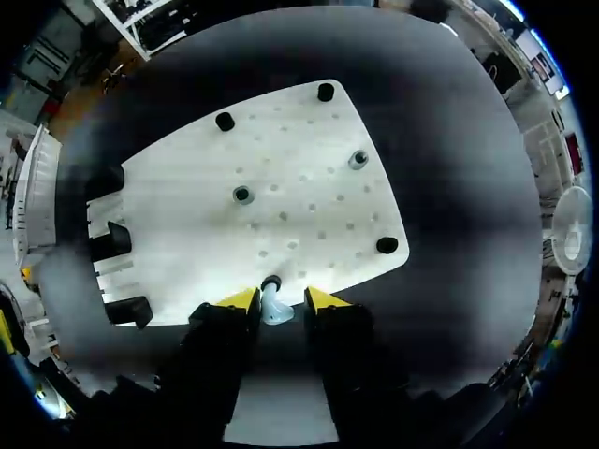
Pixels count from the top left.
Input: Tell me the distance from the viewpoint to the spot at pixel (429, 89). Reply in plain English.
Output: The depth is 13.9 cm.
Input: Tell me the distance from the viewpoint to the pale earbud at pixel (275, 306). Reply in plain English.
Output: The depth is 9.3 cm.
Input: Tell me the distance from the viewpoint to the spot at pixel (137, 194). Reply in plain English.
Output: The depth is 13.7 cm.
